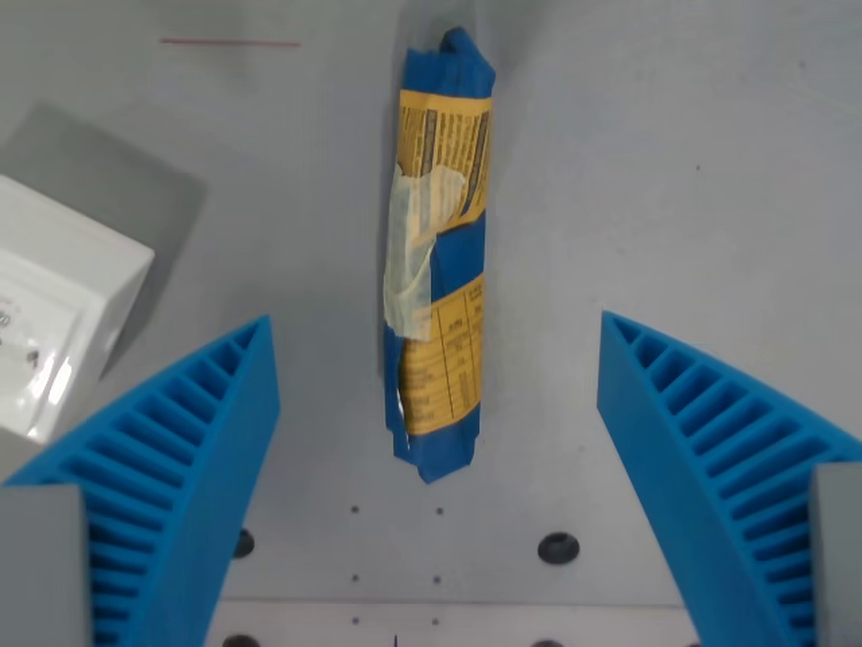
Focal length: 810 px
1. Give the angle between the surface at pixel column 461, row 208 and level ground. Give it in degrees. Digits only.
48
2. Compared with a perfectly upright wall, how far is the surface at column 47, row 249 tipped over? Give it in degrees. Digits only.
1
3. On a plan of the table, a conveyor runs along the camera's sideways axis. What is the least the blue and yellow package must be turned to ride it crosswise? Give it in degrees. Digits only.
1
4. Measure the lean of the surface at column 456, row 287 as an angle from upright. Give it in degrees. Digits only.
43
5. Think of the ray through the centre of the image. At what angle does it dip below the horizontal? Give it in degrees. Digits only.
66
